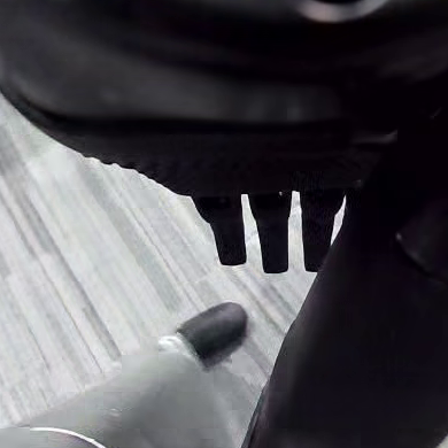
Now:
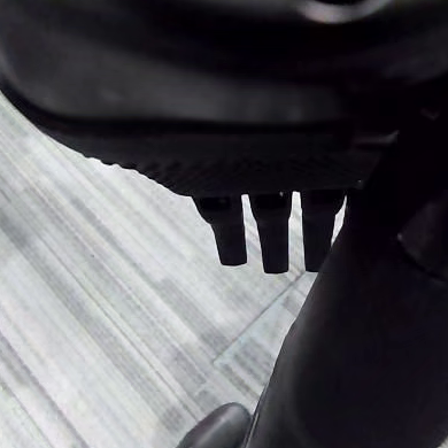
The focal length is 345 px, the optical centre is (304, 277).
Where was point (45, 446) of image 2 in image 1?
[52, 300]
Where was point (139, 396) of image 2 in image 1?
[140, 272]
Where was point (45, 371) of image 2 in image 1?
[60, 237]
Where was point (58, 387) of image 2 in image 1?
[69, 252]
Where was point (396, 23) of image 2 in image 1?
on the gripper
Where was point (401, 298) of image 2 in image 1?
on the gripper
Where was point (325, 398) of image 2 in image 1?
on the gripper
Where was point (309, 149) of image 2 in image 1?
on the gripper
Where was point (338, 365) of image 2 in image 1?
on the gripper
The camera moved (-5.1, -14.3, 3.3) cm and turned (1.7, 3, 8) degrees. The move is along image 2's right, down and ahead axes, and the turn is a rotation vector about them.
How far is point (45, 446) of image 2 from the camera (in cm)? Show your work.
Same point in image 1: (52, 300)
Lens distortion: small
With the camera's turn undone = (52, 300) rotated by (-1.7, -3, -8) degrees = (29, 349)
Disparity in y = 349 − 446 = -97 px
Pixels from centre = 349 − 277 = 72 px
Depth = (focal length × move down − pixels from centre × move ahead) ÷ disparity = (345 × (-14.3) − 72 × 3.3) ÷ (-97) = (-4933.5 − 237.6) ÷ (-97) = -5171.1 ÷ (-97) = 53.3 cm
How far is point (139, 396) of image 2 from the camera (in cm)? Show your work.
Same point in image 1: (140, 272)
Lens distortion: small
With the camera's turn undone = (140, 272) rotated by (-1.7, -3, -8) degrees = (119, 307)
Disparity in y = 307 − 396 = -89 px
Pixels from centre = 307 − 277 = 30 px
Depth = (focal length × move down − pixels from centre × move ahead) ÷ disparity = (345 × (-14.3) − 30 × 3.3) ÷ (-89) = (-4933.5 − 99) ÷ (-89) = -5032.5 ÷ (-89) = 56.5 cm
